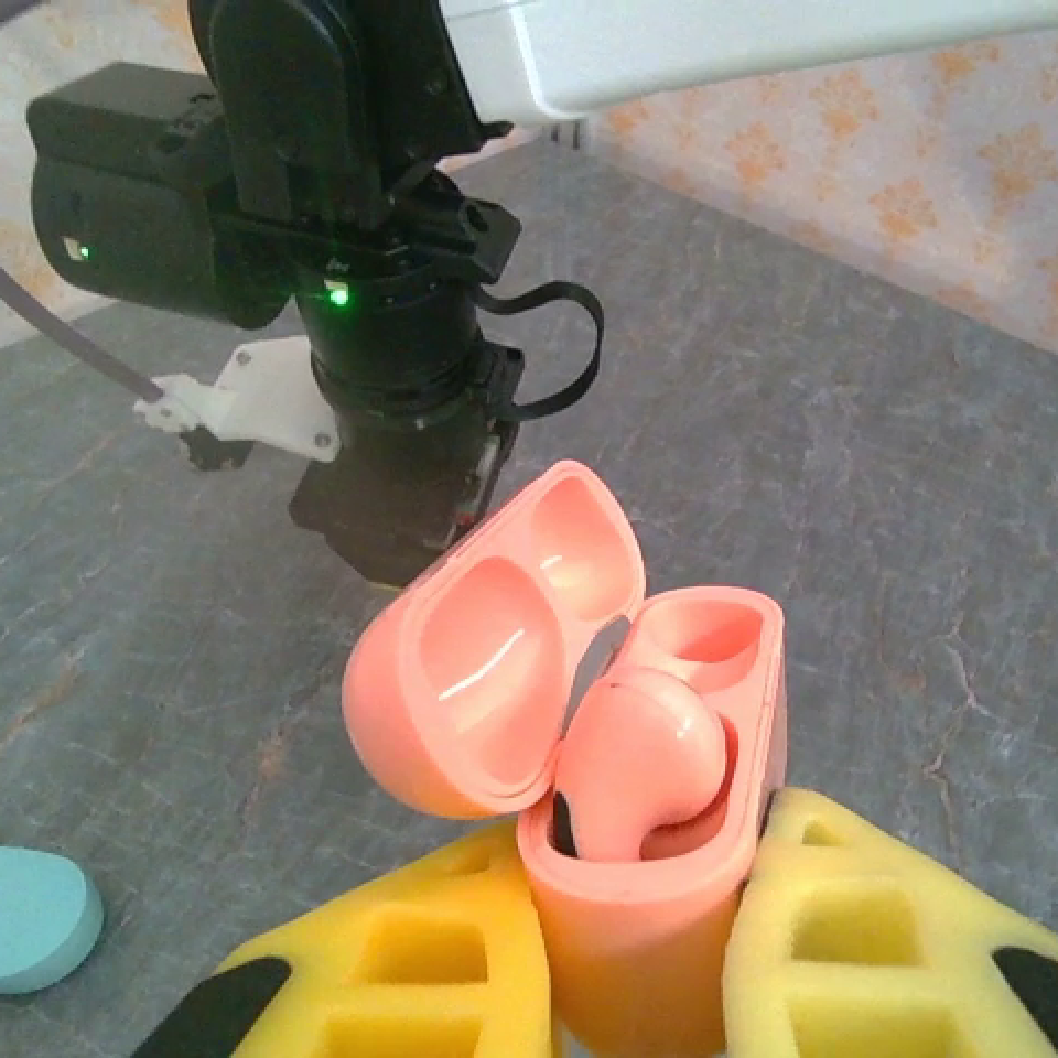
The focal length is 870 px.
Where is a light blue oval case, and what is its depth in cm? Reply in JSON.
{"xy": [3, 918], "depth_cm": 27.7}
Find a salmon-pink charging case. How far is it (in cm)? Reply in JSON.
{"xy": [640, 935], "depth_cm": 6.9}
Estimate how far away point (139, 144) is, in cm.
24.0
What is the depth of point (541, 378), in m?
0.546
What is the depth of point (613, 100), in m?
0.204
